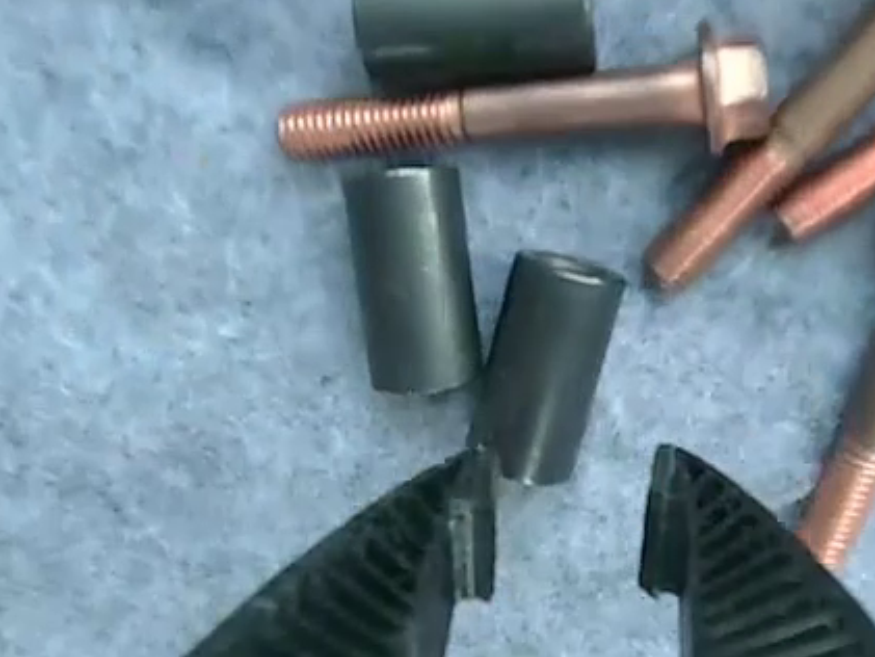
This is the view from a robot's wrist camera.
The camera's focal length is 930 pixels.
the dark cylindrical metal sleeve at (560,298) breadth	1.7 cm
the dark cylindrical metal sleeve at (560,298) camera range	13.8 cm
